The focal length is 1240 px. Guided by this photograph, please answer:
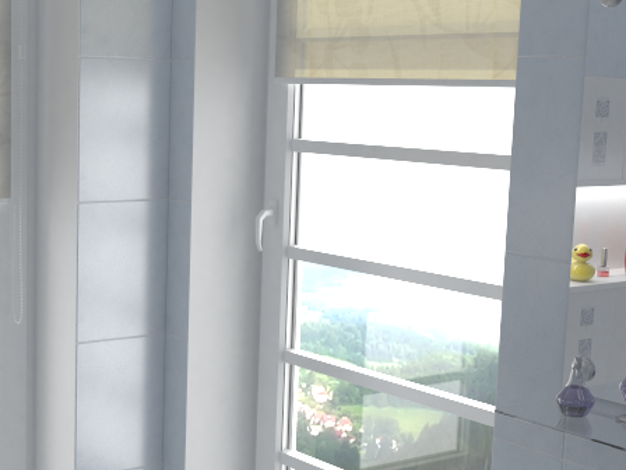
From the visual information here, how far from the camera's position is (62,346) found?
2927 mm

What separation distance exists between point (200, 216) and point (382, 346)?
55 cm

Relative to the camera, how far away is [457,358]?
2.58m

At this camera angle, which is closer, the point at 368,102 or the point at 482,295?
the point at 482,295

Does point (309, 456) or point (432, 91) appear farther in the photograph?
point (309, 456)

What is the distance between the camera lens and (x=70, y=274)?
2.88 m

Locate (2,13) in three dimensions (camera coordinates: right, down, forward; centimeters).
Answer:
(-72, -52, 285)

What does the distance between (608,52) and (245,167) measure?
3.91ft

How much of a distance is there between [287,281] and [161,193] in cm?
37

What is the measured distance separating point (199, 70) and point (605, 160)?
3.84 feet

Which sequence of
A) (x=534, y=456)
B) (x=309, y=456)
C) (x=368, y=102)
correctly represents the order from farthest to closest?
(x=309, y=456) → (x=368, y=102) → (x=534, y=456)

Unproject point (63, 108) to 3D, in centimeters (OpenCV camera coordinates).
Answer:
(-58, -30, 286)

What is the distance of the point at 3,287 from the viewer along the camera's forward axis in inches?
116

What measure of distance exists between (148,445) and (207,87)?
89cm

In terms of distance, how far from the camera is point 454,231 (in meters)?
2.57

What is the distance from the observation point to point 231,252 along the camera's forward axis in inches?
119

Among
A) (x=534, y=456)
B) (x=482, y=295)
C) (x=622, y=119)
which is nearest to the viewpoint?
(x=622, y=119)

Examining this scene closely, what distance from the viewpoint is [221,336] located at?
303cm

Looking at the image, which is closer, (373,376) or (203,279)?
(373,376)

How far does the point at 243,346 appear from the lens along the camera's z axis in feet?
10.1

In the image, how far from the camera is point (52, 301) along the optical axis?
2.95 metres

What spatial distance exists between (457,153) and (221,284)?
745 millimetres

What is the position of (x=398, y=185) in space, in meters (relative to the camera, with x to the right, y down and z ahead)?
(0.18, -0.11, 2.69)
